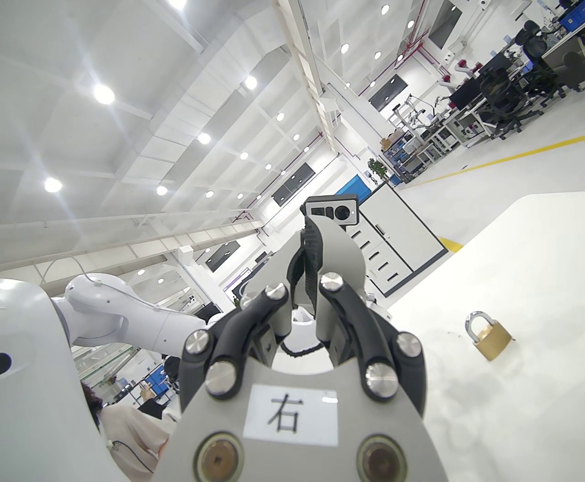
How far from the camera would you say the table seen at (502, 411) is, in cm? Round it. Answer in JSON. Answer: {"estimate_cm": 21}
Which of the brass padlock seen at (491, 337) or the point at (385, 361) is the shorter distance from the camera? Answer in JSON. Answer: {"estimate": "point at (385, 361)"}
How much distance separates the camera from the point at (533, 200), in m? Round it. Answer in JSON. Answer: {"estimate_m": 0.44}
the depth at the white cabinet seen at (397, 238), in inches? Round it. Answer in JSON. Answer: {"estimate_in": 81}
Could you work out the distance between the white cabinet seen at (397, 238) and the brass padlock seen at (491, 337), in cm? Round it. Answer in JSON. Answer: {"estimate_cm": 192}
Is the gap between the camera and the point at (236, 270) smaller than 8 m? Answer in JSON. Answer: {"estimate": true}
